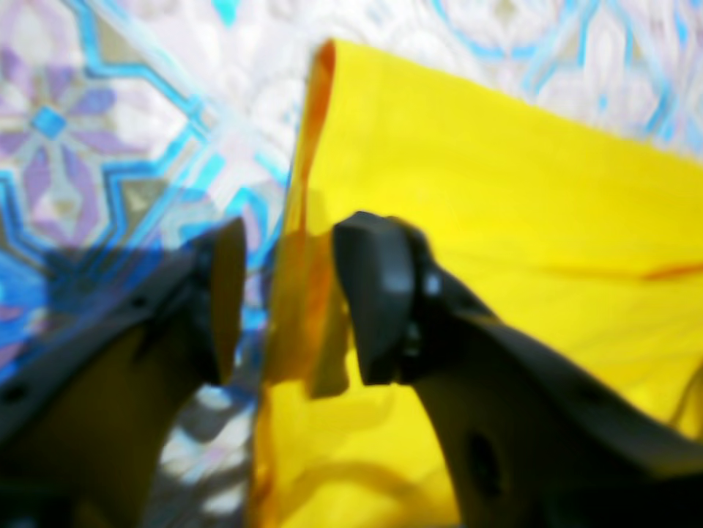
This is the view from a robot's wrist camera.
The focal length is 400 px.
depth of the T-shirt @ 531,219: 19.4 centimeters
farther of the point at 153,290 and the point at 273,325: the point at 273,325
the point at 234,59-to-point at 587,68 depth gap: 6.5 centimeters
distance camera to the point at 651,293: 23.0 centimeters
